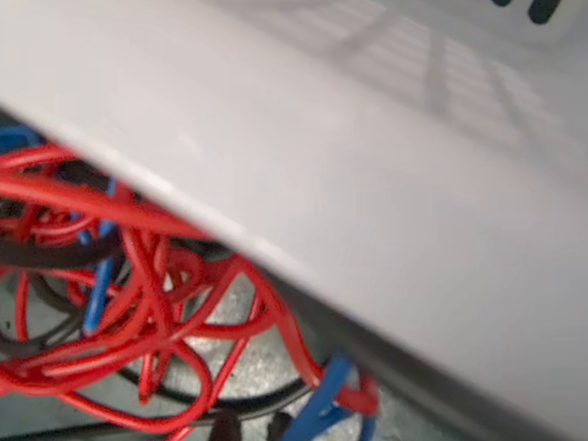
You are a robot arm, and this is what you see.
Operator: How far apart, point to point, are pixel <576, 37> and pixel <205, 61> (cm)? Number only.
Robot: 11.7
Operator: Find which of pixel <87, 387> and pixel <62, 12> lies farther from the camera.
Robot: pixel <87, 387>
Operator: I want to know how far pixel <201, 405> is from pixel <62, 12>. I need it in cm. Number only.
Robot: 12.7
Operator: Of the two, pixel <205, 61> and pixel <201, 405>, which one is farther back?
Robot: pixel <201, 405>
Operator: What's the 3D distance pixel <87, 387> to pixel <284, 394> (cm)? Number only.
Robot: 5.9
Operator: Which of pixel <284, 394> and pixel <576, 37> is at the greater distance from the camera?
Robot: pixel <284, 394>
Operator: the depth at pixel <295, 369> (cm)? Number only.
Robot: 15.0
